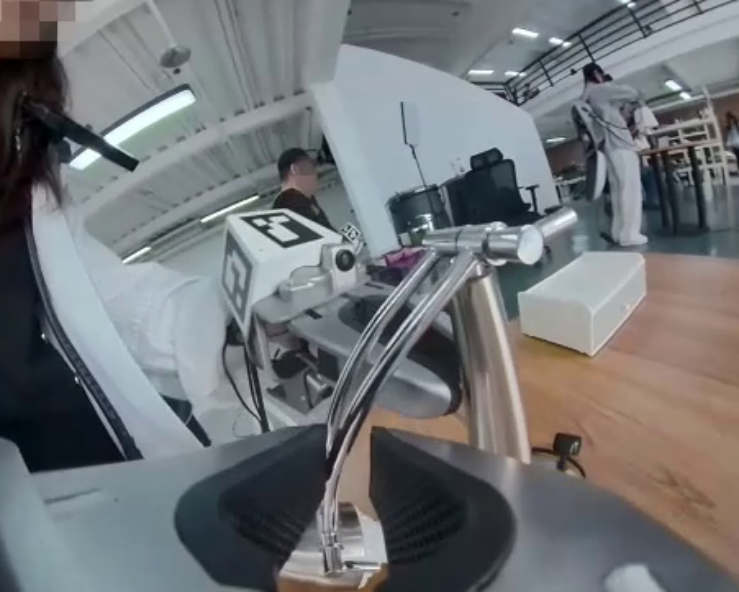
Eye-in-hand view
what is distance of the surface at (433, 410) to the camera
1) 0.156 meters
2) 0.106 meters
2) 0.106 meters
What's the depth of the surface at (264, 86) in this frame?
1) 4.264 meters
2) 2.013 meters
2) 2.013 meters
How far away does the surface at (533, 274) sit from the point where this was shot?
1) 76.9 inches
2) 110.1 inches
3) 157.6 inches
1) 76.9 inches
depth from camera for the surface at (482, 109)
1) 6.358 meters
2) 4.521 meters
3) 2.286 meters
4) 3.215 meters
4) 3.215 meters
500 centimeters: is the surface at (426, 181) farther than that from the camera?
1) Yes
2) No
2) No
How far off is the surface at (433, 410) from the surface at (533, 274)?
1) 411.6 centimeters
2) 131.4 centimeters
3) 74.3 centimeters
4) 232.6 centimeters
4) 232.6 centimeters
